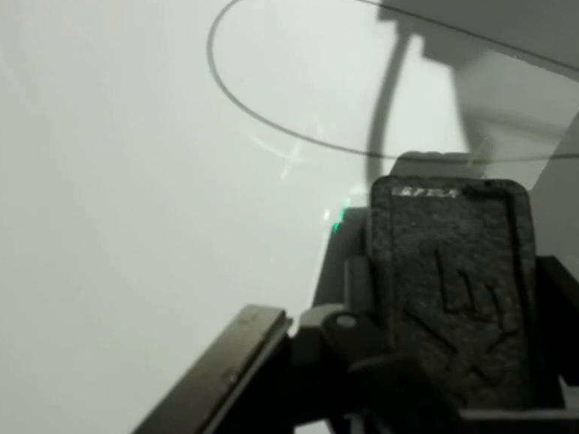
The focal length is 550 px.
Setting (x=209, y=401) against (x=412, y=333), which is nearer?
(x=209, y=401)

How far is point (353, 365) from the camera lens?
10.1cm

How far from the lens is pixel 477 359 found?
134mm

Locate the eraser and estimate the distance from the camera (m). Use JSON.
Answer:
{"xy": [453, 243], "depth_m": 0.151}

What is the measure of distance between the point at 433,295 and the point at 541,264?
0.036 metres

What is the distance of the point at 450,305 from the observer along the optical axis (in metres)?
0.141

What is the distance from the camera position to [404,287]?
0.145 metres

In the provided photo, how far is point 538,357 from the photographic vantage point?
0.133 m

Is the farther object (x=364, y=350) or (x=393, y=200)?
(x=393, y=200)

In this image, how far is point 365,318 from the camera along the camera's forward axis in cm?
12.2

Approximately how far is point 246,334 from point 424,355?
4.9 centimetres

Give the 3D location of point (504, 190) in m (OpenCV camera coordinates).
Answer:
(0.065, -0.008, 0.160)

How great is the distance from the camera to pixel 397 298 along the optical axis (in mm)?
143

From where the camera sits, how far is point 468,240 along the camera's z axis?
151 mm

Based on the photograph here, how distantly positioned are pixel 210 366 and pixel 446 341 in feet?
0.207

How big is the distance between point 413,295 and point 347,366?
0.045m

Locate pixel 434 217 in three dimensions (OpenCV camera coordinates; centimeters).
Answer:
(4.2, 0.0, 15.6)

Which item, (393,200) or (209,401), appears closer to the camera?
(209,401)
